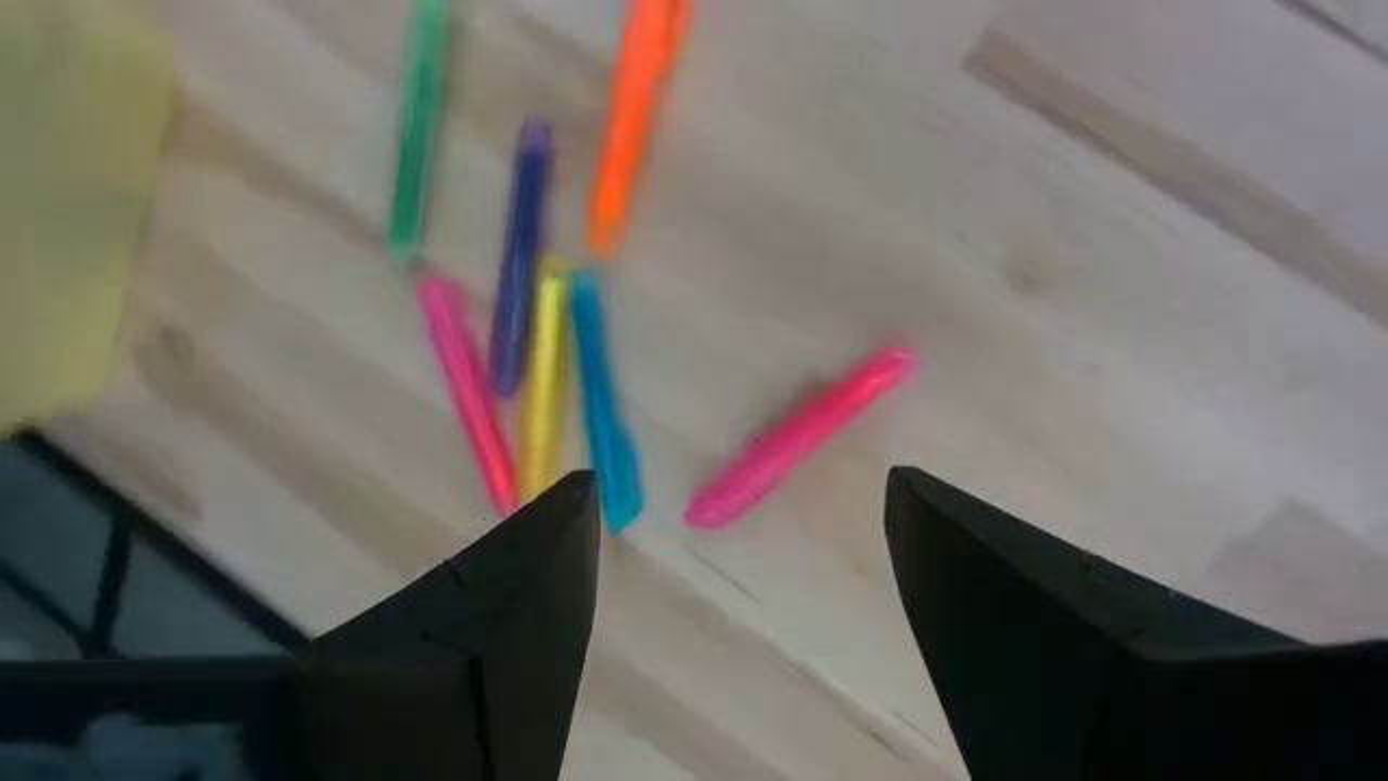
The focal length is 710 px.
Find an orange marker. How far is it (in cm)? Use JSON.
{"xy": [638, 94], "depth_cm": 20.1}
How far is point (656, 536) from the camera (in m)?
0.246
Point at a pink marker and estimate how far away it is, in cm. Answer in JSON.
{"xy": [803, 432], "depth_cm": 21.4}
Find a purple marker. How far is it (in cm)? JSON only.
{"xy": [532, 142], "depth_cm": 21.9}
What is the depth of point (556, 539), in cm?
8.1
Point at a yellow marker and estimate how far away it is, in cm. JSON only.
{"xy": [547, 382], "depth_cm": 23.6}
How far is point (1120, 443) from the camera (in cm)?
19.3
